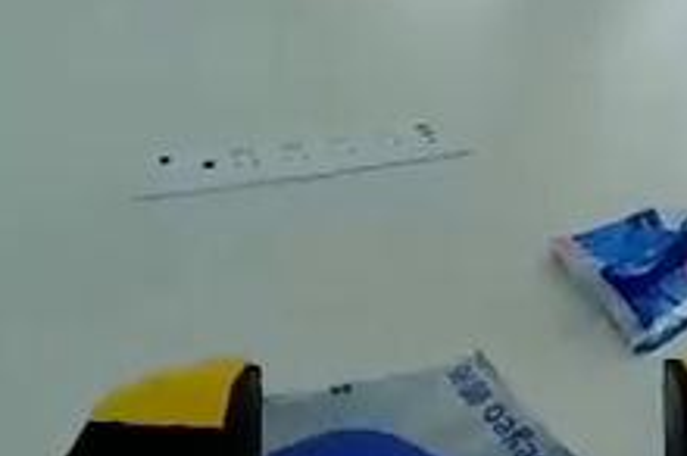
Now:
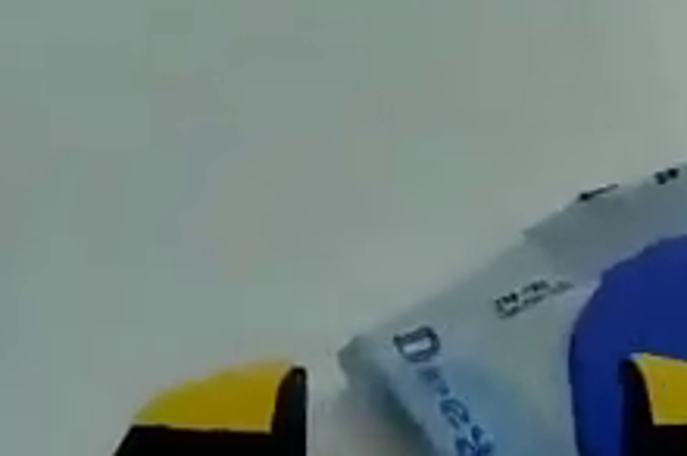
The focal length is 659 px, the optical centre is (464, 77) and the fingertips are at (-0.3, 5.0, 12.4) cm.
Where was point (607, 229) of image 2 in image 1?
[285, 422]
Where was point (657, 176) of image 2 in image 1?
[332, 389]
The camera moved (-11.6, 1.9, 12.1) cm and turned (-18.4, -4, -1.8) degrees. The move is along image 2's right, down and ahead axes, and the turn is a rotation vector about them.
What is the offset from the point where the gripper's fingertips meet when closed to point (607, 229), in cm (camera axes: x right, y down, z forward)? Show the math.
Same point in image 1: (285, 422)
Lens distortion: too large to triangulate
Depth by eye ~ 20.5 cm
Right of the camera ~ 4.6 cm
Down from the camera ~ 4.9 cm
From the fingertips = (right, down, depth) - fingertips = (4.6, 4.9, 20.5) - (-0.3, 5.0, 12.4) = (4.9, -0.1, 8.1) cm
If I closed now, would that point be between the fingertips? no
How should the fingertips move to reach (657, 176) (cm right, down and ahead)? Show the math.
Same point in image 1: (332, 389)
Lens distortion: too large to triangulate
Depth by eye ~ 22.4 cm
Right of the camera ~ 6.8 cm
Down from the camera ~ 3.5 cm
From the fingertips = (right, down, depth) - fingertips = (6.8, 3.5, 22.4) - (-0.3, 5.0, 12.4) = (7.1, -1.5, 10.0) cm
If I closed now, would that point be between the fingertips? no
